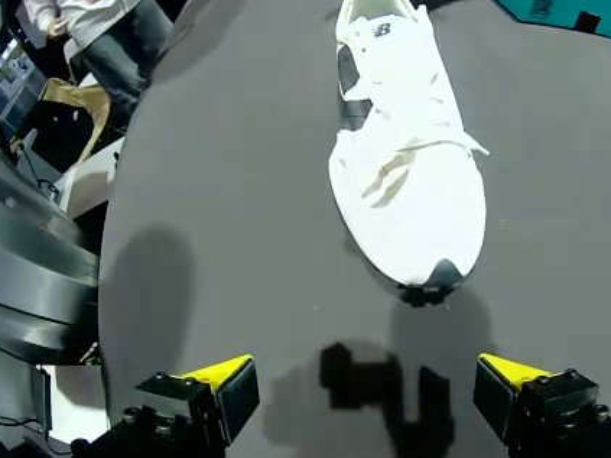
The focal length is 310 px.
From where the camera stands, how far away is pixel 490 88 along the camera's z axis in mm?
267

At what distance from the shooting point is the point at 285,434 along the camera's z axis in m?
0.194

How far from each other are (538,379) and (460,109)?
27.8cm

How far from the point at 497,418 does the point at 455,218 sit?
0.367 ft

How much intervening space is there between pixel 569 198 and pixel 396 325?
0.200 metres

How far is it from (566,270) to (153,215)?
401mm

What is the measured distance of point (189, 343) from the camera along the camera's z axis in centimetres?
24.2

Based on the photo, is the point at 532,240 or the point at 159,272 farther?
the point at 159,272

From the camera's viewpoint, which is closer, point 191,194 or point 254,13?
point 191,194

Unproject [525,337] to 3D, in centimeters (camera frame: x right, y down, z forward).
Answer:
(16.0, 8.0, 17.3)

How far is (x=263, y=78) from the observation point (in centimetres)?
35.0

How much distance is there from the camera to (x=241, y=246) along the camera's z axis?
0.863 feet

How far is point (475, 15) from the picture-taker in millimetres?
331

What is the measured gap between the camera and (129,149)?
1.224 feet

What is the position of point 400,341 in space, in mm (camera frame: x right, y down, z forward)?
(66, 80, 200)

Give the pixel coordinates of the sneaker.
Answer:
[406,165]

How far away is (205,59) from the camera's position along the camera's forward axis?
0.413 meters
